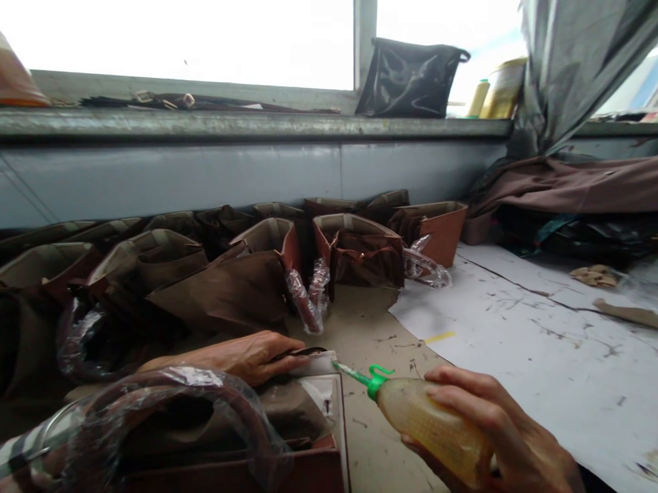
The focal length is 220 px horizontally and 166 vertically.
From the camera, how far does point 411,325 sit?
41.8cm

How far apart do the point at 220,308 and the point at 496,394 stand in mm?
337

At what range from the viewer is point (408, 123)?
24.82 inches

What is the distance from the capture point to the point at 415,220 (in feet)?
1.77

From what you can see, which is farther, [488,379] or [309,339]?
[309,339]

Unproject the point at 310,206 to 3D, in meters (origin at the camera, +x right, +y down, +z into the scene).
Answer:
(-0.064, -0.186, 0.767)

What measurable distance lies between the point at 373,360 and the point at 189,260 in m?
0.38

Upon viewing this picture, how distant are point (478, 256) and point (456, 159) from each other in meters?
0.68

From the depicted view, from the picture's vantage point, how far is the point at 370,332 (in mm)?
406

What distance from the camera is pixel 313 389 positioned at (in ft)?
0.72

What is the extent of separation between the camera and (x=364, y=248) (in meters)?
0.48

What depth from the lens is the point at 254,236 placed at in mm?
488

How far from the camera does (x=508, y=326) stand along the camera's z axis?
1.310ft

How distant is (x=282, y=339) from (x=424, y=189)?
1.09 m

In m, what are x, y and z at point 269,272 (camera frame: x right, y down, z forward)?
(-0.112, 0.068, 0.412)

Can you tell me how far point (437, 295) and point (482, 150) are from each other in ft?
3.39

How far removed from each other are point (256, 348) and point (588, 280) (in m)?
0.78

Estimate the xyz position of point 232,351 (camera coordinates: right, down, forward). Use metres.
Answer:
(-0.093, 0.136, 0.205)

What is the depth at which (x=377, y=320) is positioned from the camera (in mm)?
438
